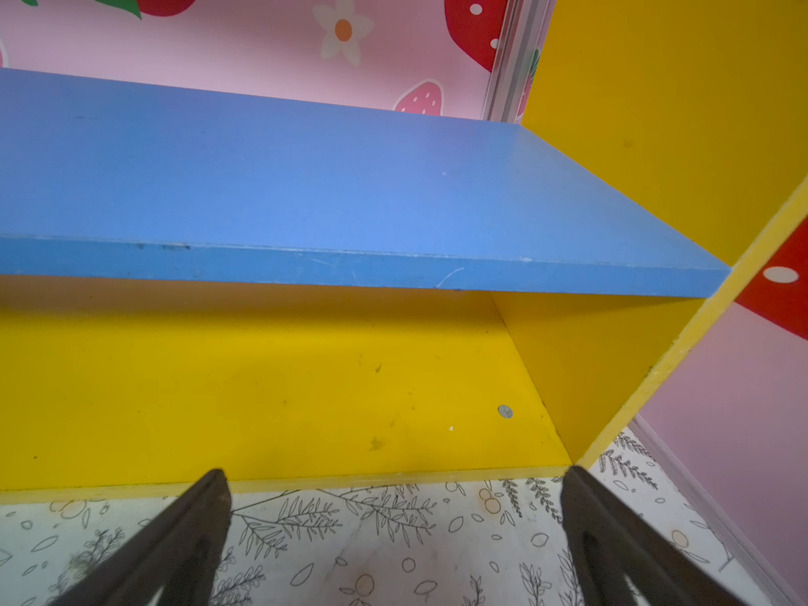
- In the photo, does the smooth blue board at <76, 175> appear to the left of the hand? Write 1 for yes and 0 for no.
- 1
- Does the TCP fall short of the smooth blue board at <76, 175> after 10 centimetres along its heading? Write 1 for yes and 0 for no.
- 0
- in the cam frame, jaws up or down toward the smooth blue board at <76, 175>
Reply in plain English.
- In the wrist camera image, pointing straight at the smooth blue board at <76, 175> requires the gripper to move up.
